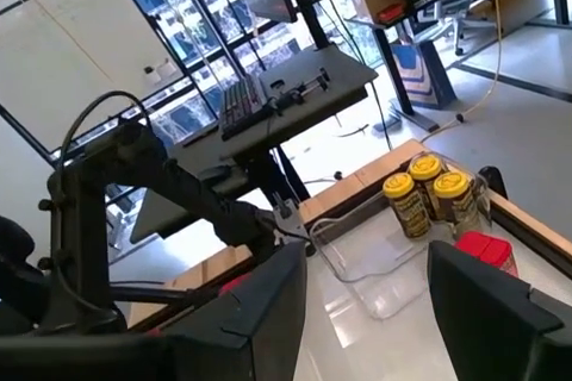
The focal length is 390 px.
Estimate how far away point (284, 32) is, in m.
3.275
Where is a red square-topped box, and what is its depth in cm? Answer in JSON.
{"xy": [483, 247], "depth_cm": 48.9}
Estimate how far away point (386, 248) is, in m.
0.683
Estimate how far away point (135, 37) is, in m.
2.883
